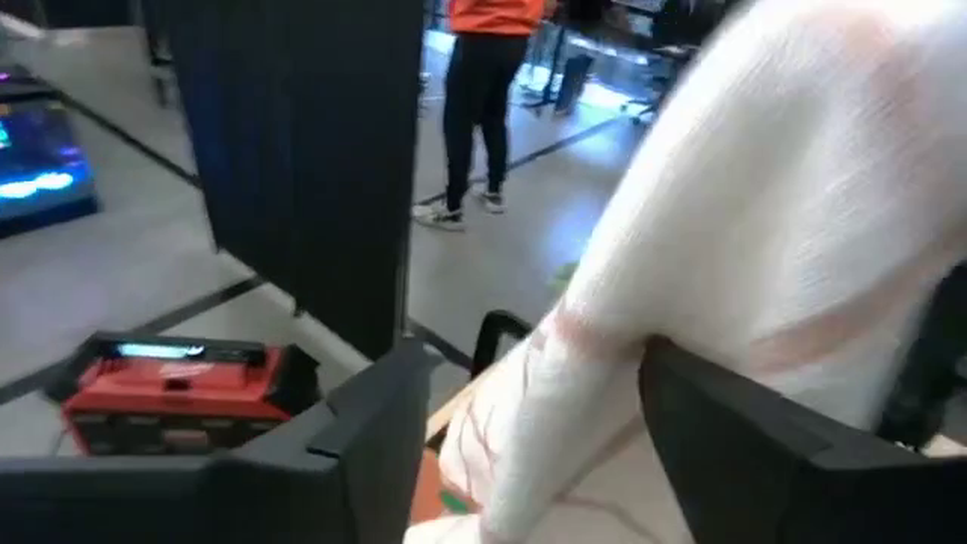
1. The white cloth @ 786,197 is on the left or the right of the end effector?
Right.
